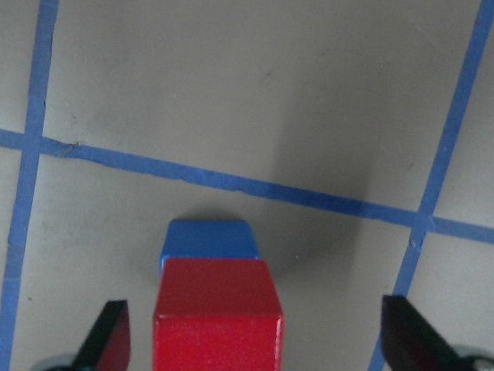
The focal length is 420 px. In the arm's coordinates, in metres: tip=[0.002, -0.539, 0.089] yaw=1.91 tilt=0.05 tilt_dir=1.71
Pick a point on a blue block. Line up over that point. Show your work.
Blue block: pixel (190, 239)
Spot straight below the gripper: (252, 306)
Offset right in the picture ≈ -0.025 m
Offset up in the picture ≈ 0.008 m
Picture right, in the arm's axes = (cos(yaw), sin(yaw)) = (cos(1.91), sin(1.91)) = (-0.333, 0.943)
Picture up, in the arm's axes = (-sin(yaw), cos(yaw)) = (-0.943, -0.333)
Move = offset right × picture right + offset up × picture up = -0.025 × (-0.333, 0.943) + 0.008 × (-0.943, -0.333) = (0.001, -0.026) m
Target = tip + move = (0.002, -0.539) + (0.001, -0.026) = (0.003, -0.565) m
Distance to move = √(0.001² + (-0.026)²) = 0.026 m
Lined up before moving (within 0.02 m)? 0.026 ≥ 0.02, so no
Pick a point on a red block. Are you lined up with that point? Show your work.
Red block: pixel (218, 315)
Spot straight below the gripper: (252, 306)
Offset right in the picture ≈ -0.013 m
Offset up in the picture ≈ -0.001 m
Picture right, in the arm's axes = (cos(yaw), sin(yaw)) = (cos(1.91), sin(1.91)) = (-0.333, 0.943)
Picture up, in the arm's axes = (-sin(yaw), cos(yaw)) = (-0.943, -0.333)
Move = offset right × picture right + offset up × picture up = -0.013 × (-0.333, 0.943) + (-0.001) × (-0.943, -0.333) = (0.005, -0.012) m
Target = tip + move = (0.002, -0.539) + (0.005, -0.012) = (0.007, -0.551) m
Distance to move = √(0.005² + (-0.012)²) = 0.013 m
Lined up (within 0.02 m)? 0.013 < 0.02, so yes
